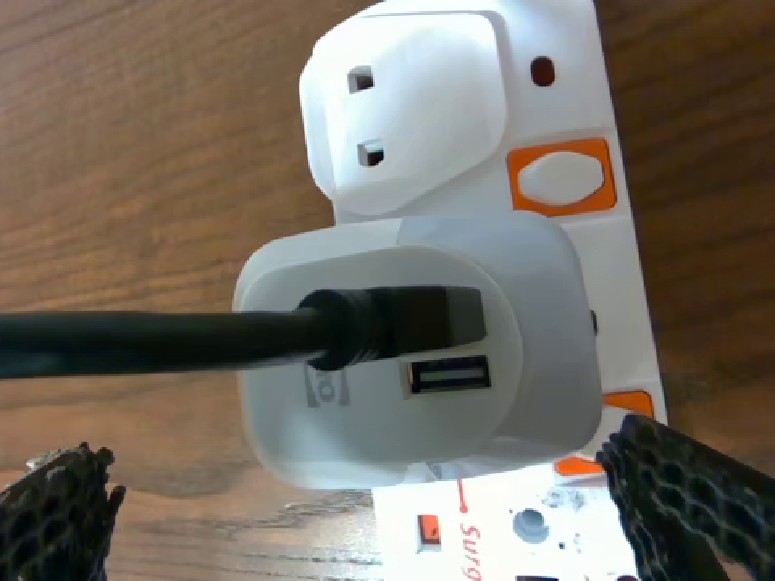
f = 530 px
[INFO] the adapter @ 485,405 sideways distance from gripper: 0.9 inches to the right.
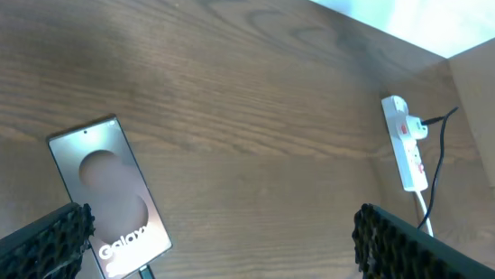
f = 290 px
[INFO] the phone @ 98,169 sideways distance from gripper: 5.3 inches to the left.
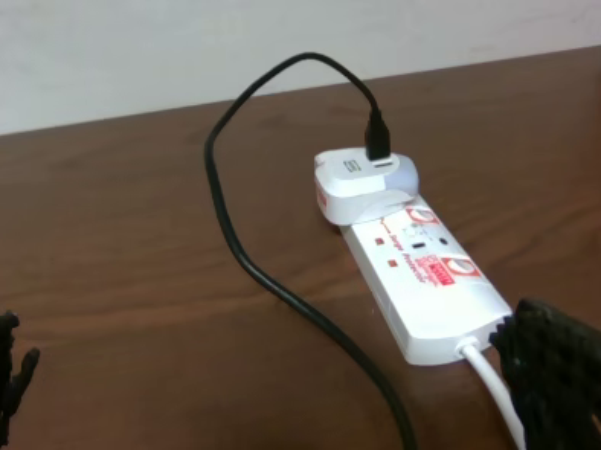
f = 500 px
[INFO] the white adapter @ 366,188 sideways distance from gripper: 3.2 inches to the right.
